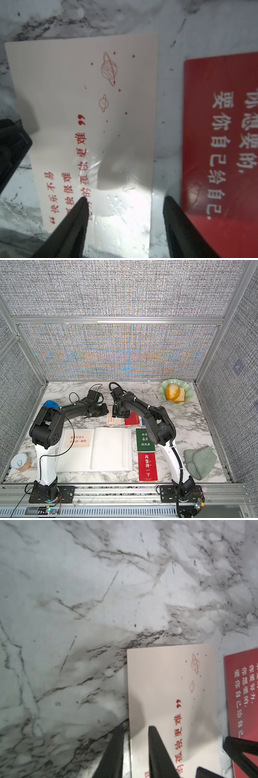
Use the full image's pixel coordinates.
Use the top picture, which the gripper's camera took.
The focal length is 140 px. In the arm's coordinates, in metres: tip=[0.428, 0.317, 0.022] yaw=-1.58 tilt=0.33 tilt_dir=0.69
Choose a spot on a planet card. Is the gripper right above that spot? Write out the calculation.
Planet card: pixel (86, 107)
Spot straight below the gripper: (129, 198)
Offset right in the picture ≈ -0.030 m
Offset up in the picture ≈ 0.060 m
Picture right, in the arm's axes = (cos(yaw), sin(yaw)) = (cos(-1.58), sin(-1.58)) = (-0.009, -1.000)
Picture up, in the arm's axes = (-sin(yaw), cos(yaw)) = (1.000, -0.009)
Move = offset right · picture right + offset up · picture up = -0.030 · (-0.009, -1.000) + 0.060 · (1.000, -0.009) = (0.060, 0.029) m
New position = tip + move = (0.428, 0.317) + (0.060, 0.029) = (0.488, 0.346) m
Distance to move = √(0.060² + 0.029²) = 0.067 m
Lined up (within 0.02 m)? 0.067 ≥ 0.02, so no
